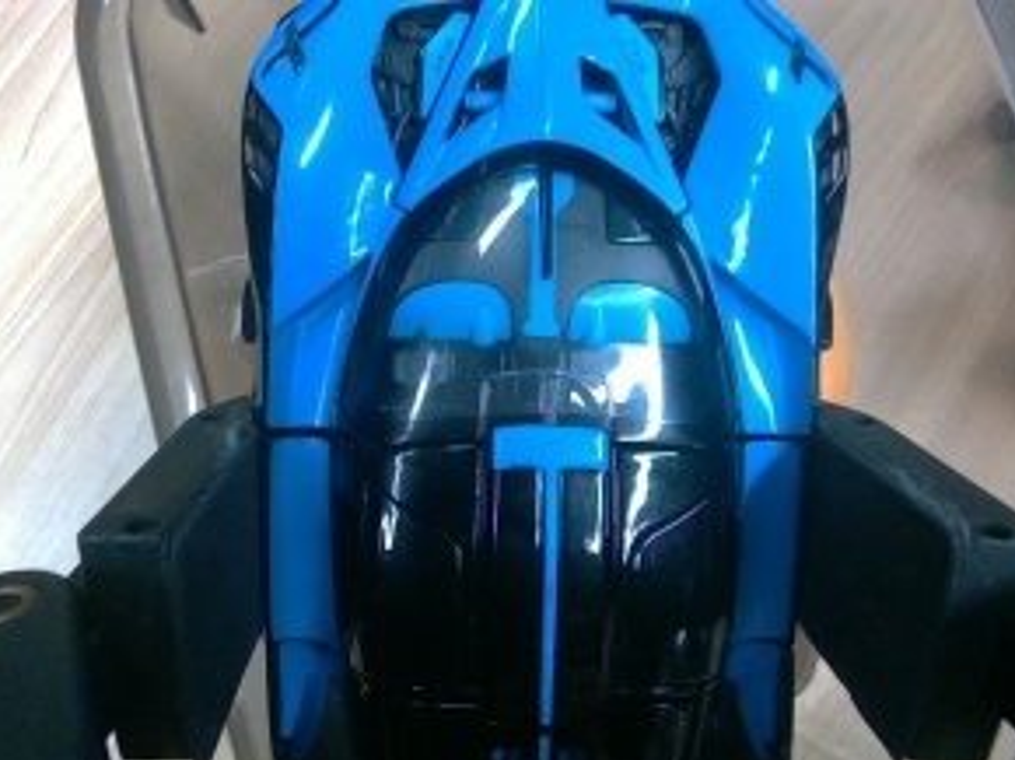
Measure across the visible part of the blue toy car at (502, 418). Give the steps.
Actual size ≈ 5.9 cm
Opposite edges: (264, 418), (810, 418)
Size in pixels = 810 - 264 = 546 px
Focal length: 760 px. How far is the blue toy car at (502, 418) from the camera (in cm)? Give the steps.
Distance from the camera = focal length * actual size / size in pixels = 760 * 5.9 / 546 = 8.2 cm
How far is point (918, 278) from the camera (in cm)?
26.0
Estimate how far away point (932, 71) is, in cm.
27.0
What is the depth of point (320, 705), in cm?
8.0
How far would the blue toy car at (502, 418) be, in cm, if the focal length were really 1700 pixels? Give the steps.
Distance from the camera = focal length * actual size / size in pixels = 1700 * 5.9 / 546 = 18.4 cm
